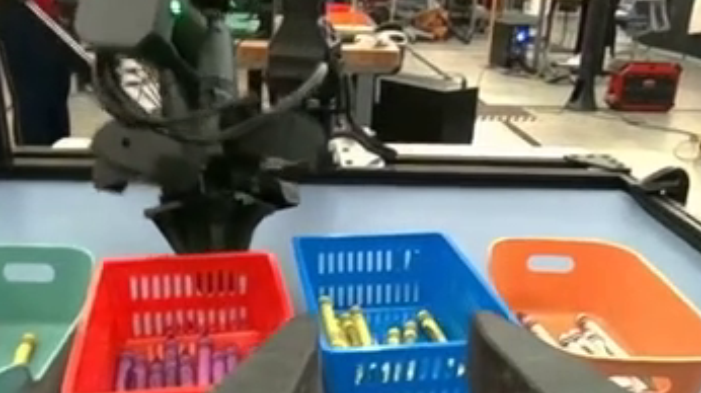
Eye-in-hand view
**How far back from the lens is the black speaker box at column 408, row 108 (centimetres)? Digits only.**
287

